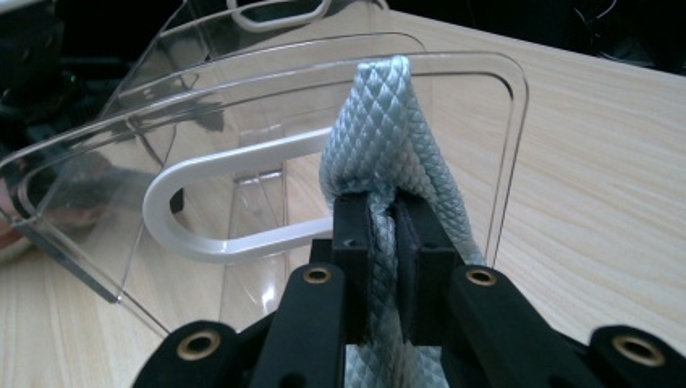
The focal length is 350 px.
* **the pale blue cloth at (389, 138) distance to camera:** 9 cm.
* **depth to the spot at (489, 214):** 24 cm.
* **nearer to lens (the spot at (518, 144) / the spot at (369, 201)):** The spot at (369, 201).
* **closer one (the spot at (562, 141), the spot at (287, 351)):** The spot at (287, 351).
